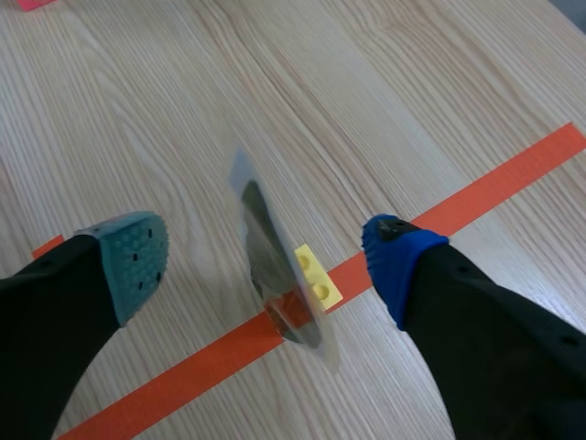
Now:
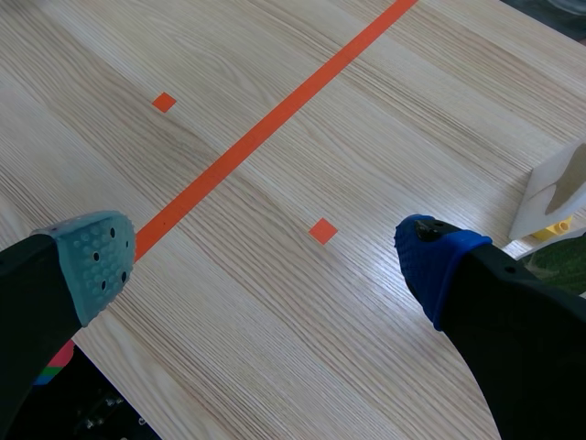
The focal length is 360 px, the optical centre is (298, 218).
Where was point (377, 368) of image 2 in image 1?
out of view
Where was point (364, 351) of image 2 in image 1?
out of view
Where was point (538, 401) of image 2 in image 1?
on the gripper
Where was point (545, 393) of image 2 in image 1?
on the gripper
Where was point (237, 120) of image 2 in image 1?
[155, 337]
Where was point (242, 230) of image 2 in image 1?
out of view
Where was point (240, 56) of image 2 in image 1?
[210, 196]
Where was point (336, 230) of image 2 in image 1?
out of view
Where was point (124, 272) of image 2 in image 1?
on the gripper
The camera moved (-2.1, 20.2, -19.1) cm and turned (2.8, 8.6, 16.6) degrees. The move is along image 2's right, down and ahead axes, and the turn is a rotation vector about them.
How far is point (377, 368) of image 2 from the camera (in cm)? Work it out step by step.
Same point in image 1: out of view, so can't triangulate
Depth by eye ≈ 29.3 cm
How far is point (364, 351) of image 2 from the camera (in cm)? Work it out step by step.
Same point in image 1: out of view, so can't triangulate
Depth by eye ≈ 29.8 cm
